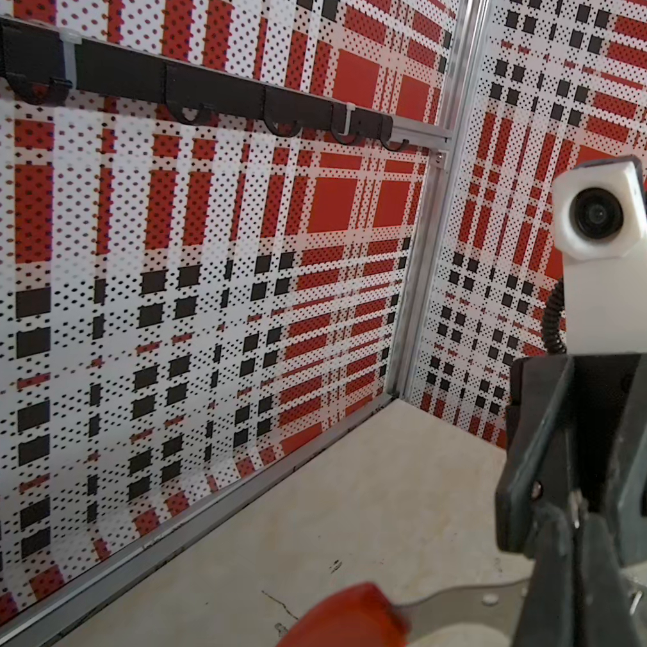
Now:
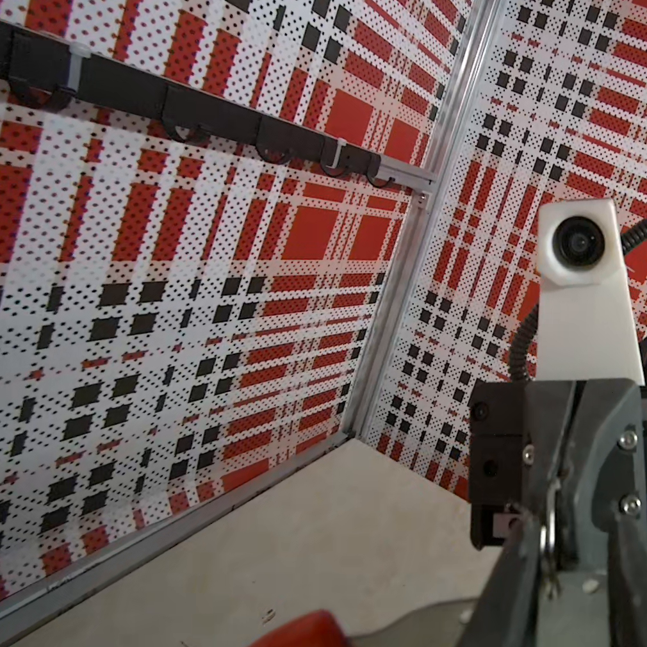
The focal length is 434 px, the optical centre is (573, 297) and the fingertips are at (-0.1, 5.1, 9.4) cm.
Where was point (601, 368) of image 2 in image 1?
[633, 341]
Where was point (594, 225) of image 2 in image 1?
[611, 196]
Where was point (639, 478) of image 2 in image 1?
out of view
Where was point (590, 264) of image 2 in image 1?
[610, 236]
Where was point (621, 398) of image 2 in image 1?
out of view
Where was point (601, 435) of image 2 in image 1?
out of view
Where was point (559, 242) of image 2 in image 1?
[576, 215]
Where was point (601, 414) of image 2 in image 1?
out of view
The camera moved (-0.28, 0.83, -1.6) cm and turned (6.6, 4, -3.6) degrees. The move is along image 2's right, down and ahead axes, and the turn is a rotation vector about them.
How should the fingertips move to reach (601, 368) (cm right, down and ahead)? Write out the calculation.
In image 1: (633, 341)
Lens distortion: small, but non-square pixels can throw off triangulation
Estimated depth: about 20.0 cm
Right of the camera: about 1.3 cm
Down from the camera: about 3.1 cm
Offset = (right, down, depth) - fingertips = (1.3, 3.1, 20.0) - (-0.1, 5.1, 9.4) = (1.4, -2.0, 10.6) cm
If I closed now, would that point be between the fingertips? no
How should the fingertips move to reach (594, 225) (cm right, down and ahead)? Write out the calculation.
In image 1: (611, 196)
Lens distortion: small, but non-square pixels can throw off triangulation
Estimated depth: about 17.5 cm
Right of the camera: about 0.8 cm
Down from the camera: about -2.7 cm
Offset = (right, down, depth) - fingertips = (0.8, -2.7, 17.5) - (-0.1, 5.1, 9.4) = (0.9, -7.8, 8.1) cm
If I closed now, would that point be between the fingertips? no
